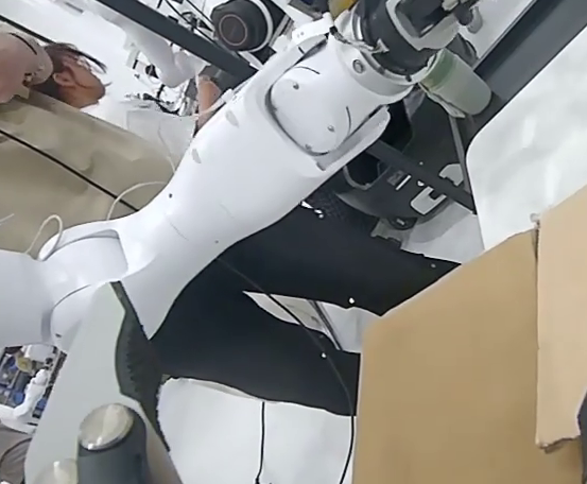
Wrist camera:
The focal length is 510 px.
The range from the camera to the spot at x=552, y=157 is eighteen inches.
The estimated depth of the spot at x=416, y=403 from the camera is nine inches.
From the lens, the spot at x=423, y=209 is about sixty-three inches away.
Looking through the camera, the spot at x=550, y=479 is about six inches away.
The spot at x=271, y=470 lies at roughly seventy-four inches from the camera.
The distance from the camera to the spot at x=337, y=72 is sixteen inches.
